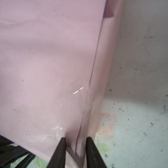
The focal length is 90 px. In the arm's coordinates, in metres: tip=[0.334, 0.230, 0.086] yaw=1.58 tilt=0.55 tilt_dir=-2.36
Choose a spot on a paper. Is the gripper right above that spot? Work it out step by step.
Paper: pixel (45, 72)
Going straight down, the gripper lands at: (75, 142)
Gap right in the picture ≈ -0.029 m
Gap up in the picture ≈ 0.065 m
Picture right, in the arm's axes = (cos(yaw), sin(yaw)) = (cos(1.58), sin(1.58)) = (-0.009, 1.000)
Picture up, in the arm's axes = (-sin(yaw), cos(yaw)) = (-1.000, -0.009)
Move = gap right · picture right + gap up · picture up = -0.029 · (-0.009, 1.000) + 0.065 · (-1.000, -0.009) = (-0.065, -0.030) m
New position = tip + move = (0.334, 0.230) + (-0.065, -0.030) = (0.269, 0.200) m
Length of the move = √((-0.065)² + (-0.030)²) = 0.072 m
Lined up (within 0.02 m)? 0.072 ≥ 0.02, so no
